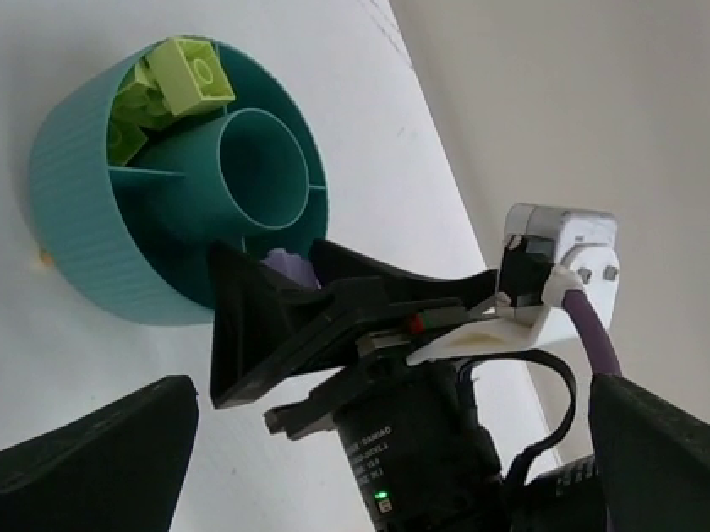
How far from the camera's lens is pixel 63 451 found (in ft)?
0.331

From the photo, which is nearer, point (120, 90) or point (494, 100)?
point (120, 90)

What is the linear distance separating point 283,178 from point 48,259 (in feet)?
0.442

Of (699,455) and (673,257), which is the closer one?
(699,455)

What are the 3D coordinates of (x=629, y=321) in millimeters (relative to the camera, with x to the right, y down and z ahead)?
(317, 64, 737)

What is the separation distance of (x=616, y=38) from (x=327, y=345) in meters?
0.513

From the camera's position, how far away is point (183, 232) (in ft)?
1.170

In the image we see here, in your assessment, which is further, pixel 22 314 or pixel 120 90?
pixel 22 314

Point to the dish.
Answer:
(97,223)

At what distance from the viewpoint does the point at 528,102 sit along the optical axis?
26.76 inches

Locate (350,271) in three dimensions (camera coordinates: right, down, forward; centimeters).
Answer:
(-0.2, 0.3, 33.6)

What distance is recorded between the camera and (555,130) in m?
0.679

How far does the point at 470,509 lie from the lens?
232mm

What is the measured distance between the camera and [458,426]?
24.7 cm

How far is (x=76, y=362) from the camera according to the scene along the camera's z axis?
0.377m

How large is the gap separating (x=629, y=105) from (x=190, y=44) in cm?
45.2

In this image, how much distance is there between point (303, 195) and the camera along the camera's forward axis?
365 millimetres
